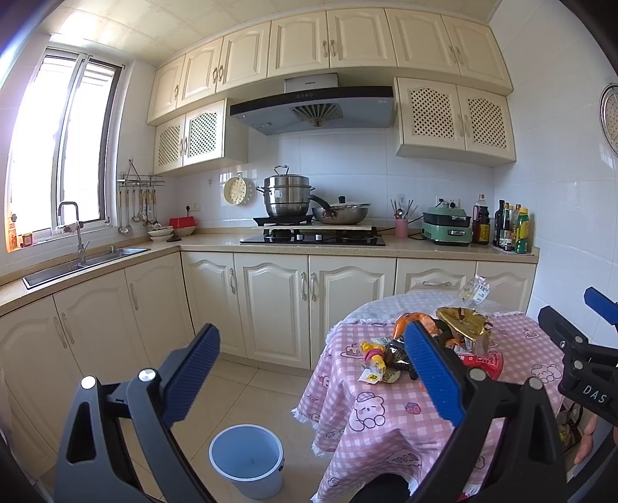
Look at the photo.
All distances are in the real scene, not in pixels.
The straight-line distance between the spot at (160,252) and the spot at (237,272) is 0.49 meters.
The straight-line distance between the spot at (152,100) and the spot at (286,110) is 1.30 meters.
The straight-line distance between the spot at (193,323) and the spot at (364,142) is 1.72 meters.
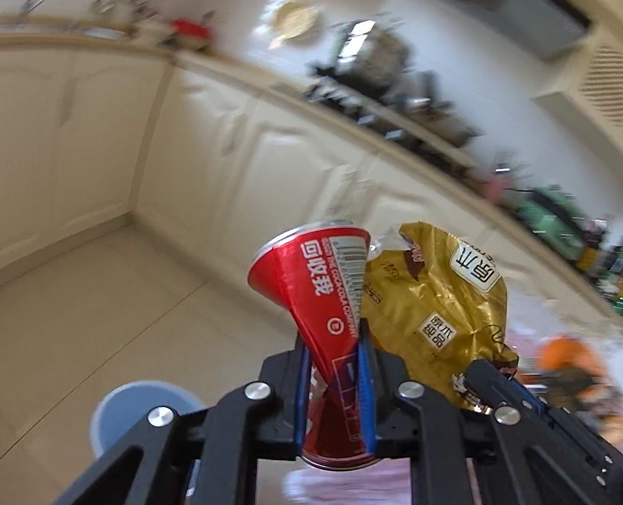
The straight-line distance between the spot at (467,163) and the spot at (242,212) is 0.78 meters.
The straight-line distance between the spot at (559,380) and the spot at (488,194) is 1.12 meters.
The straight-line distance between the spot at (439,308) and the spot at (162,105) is 1.24 meters.
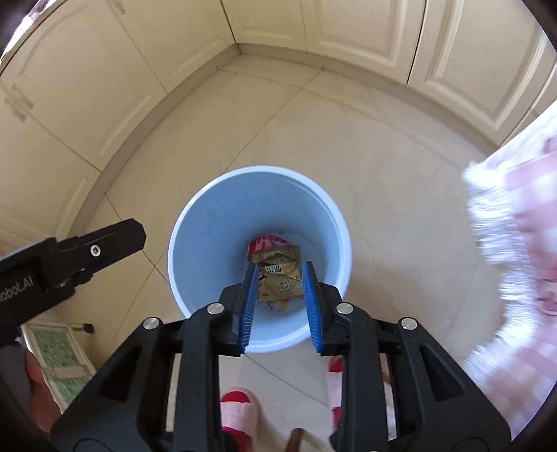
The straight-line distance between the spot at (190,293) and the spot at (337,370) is 0.36 meters.
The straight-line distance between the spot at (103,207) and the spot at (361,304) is 1.02 meters.
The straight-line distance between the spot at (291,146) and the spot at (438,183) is 0.47 meters.
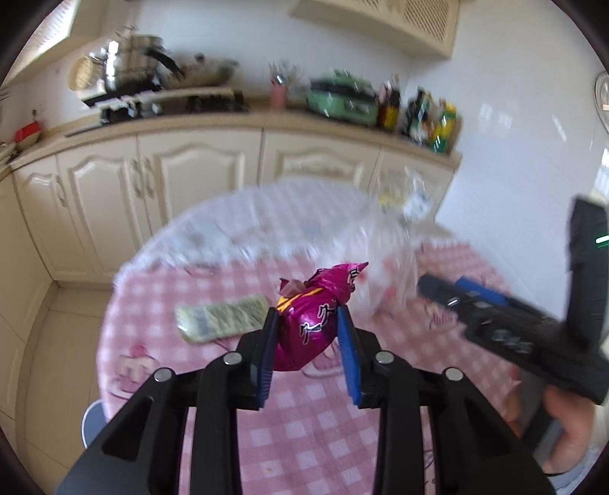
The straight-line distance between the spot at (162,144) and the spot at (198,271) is 0.60 meters.
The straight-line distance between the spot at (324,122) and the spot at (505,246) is 0.80 meters.
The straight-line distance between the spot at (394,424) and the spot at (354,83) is 0.95 meters.
